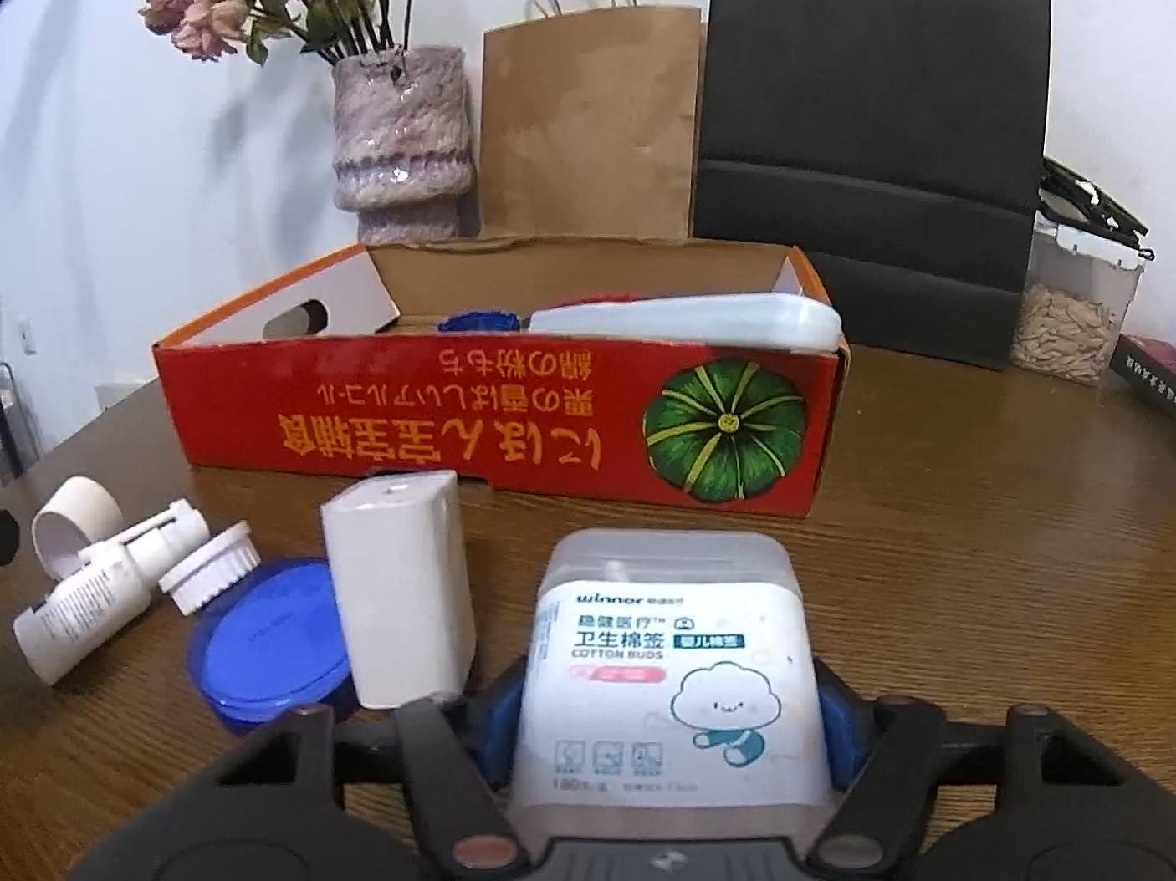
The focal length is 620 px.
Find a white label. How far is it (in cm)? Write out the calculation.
Pixel: (662, 694)
Opposite edges: (524, 694), (816, 695)
Span in the image = sqrt((816 - 524)^2 + (695 - 694)^2) = 292 px
Actual span ≈ 5.3 cm
Distance from the camera = focal length * actual span / span in the image = 620 * 5.3 / 292 = 11.3 cm
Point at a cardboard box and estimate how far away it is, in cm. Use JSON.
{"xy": [327, 369], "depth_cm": 22.2}
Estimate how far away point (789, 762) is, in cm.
9.9
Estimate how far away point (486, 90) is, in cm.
45.1
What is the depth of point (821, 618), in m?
0.20
